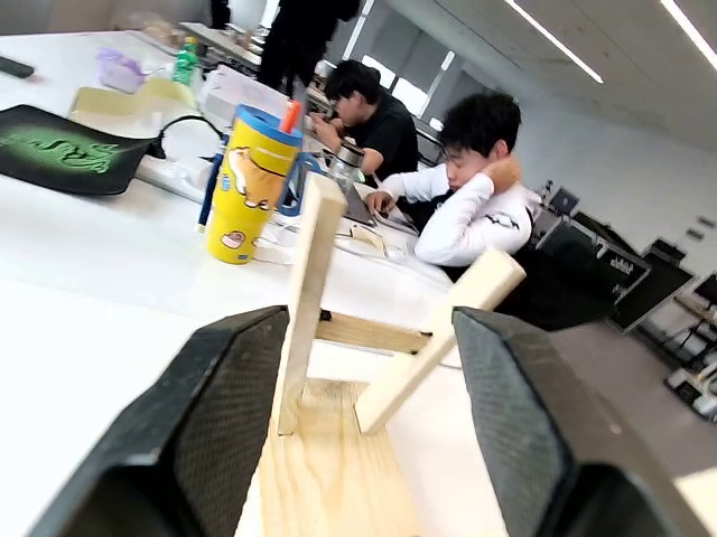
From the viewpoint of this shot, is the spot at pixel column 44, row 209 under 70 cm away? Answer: Yes
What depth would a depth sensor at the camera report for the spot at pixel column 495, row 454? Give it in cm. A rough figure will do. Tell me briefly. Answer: That's 7 cm.
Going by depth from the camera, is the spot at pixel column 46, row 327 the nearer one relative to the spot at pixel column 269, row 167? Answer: Yes
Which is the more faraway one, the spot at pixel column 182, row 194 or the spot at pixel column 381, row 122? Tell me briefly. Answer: The spot at pixel column 381, row 122, by depth.
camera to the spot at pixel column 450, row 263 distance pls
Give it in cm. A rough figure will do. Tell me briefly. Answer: Roughly 89 cm from the viewpoint.
